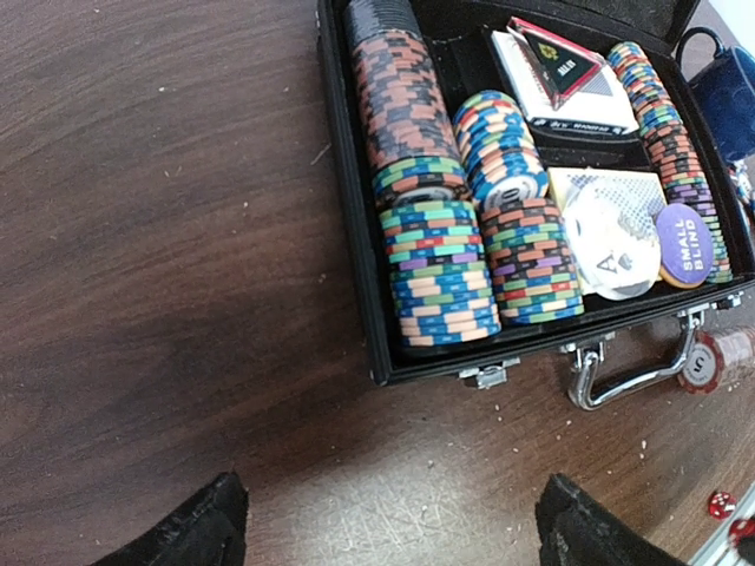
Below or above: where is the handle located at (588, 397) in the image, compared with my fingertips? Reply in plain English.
The handle located at (588, 397) appears above the fingertips in the image.
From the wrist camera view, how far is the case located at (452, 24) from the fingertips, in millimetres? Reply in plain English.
The case located at (452, 24) lies roughly 240 mm from the fingertips.
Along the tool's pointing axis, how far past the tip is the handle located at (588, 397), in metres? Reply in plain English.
Along the tool axis, the handle located at (588, 397) sits beyond the tool tip by 0.076 m.
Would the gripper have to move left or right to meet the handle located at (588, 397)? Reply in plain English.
Aligning the TCP with the handle located at (588, 397) requires a shift to the right.
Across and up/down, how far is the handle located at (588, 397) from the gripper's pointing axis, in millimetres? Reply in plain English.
The sideways and vertical offset from the gripper's axis to the handle located at (588, 397) is 97 mm right and 32 mm down.
